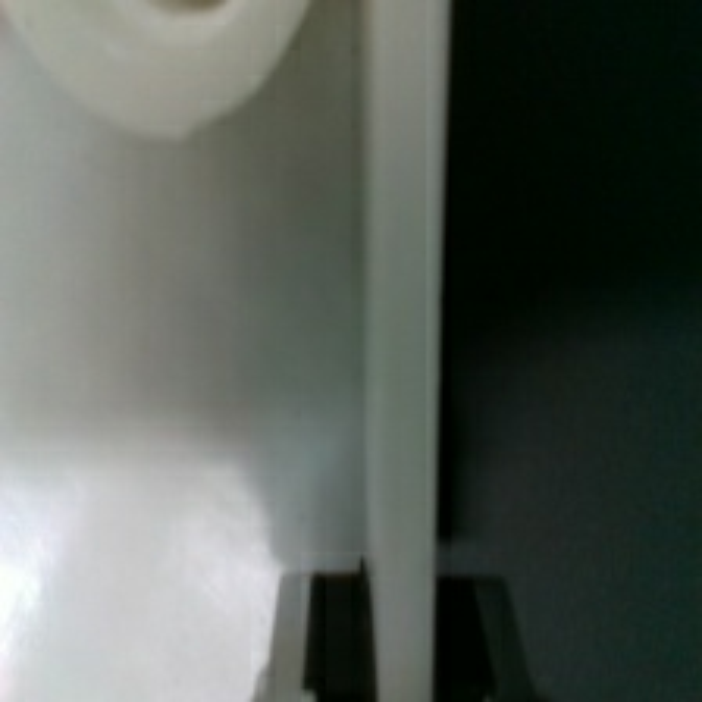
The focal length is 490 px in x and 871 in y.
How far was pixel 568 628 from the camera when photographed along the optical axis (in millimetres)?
117

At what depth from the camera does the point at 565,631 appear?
0.385 ft

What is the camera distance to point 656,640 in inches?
4.72

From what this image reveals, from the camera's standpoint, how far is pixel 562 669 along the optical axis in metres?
0.119

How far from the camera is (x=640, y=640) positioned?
120mm

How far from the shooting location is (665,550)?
0.115m

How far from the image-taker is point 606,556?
0.374ft

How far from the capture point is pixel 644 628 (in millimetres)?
119

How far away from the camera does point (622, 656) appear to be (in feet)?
0.394
